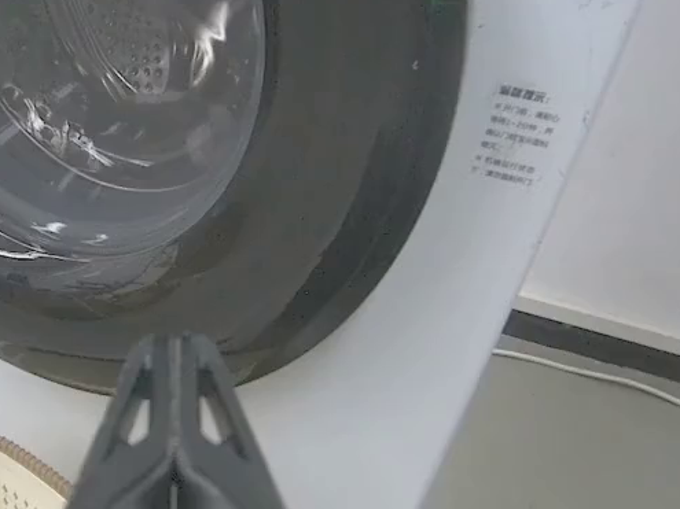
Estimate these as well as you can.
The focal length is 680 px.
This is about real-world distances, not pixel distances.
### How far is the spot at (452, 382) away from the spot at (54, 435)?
~36.4 centimeters

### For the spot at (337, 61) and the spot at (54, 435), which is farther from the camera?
the spot at (54, 435)

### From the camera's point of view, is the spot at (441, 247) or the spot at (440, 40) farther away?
the spot at (441, 247)

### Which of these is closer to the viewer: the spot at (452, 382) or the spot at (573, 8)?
the spot at (573, 8)

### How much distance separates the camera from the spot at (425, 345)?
~42.8 centimeters

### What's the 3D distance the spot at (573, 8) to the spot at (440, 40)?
~6.8 centimeters

